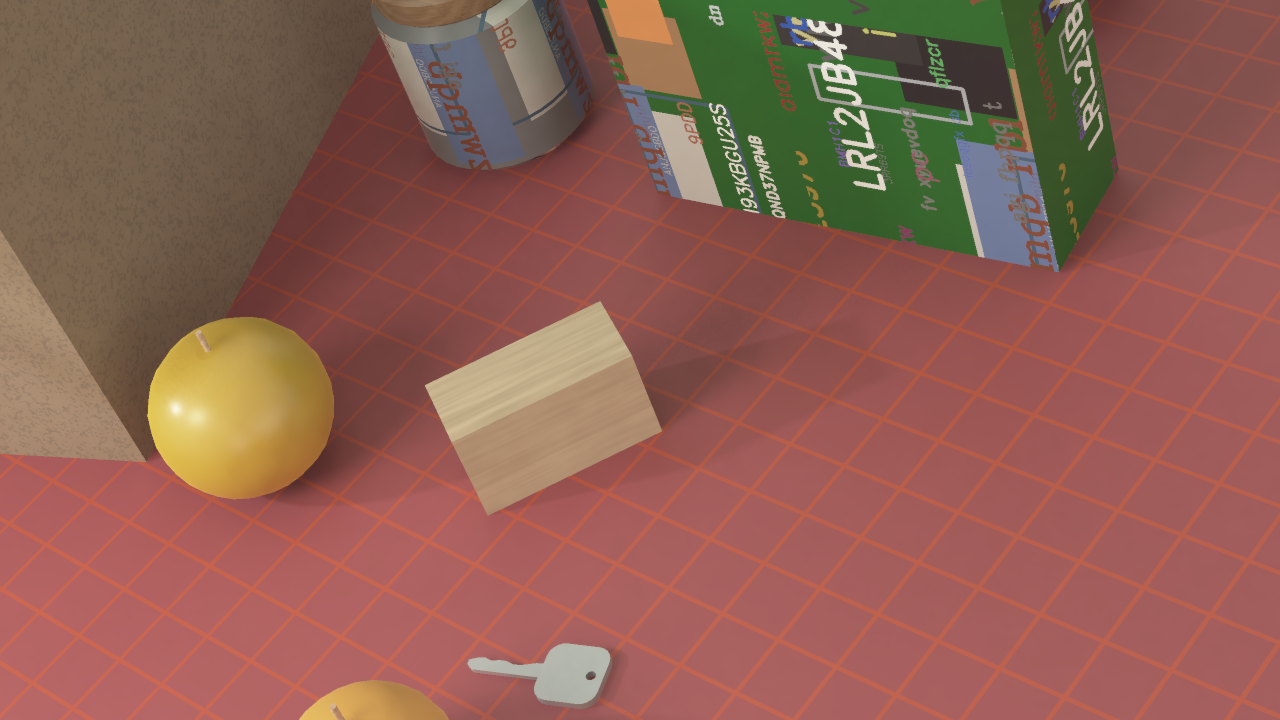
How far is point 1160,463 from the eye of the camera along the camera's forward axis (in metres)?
0.881

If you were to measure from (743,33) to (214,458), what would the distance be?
267mm

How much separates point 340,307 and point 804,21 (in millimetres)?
263

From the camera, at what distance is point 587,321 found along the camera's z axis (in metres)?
0.951

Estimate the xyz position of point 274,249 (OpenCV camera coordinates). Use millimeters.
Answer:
(-167, -51, 1109)

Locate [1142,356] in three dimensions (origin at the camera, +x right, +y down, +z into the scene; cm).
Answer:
(19.1, -0.1, 91.9)

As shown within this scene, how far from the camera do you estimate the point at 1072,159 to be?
0.949m

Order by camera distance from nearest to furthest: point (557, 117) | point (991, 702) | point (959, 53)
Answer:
point (991, 702), point (959, 53), point (557, 117)

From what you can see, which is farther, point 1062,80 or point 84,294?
point 84,294

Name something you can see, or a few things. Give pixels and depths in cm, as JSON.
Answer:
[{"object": "key", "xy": [559, 674], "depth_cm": 88.6}]

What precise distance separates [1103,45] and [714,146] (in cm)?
17.9

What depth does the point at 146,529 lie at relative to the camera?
100.4 centimetres

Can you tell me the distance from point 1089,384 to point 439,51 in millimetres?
322

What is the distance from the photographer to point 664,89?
1.003 m

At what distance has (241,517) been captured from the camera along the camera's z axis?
99.3 centimetres

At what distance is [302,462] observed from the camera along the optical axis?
97.2cm

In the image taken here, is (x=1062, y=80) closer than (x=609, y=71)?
Yes

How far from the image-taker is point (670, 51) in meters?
0.983
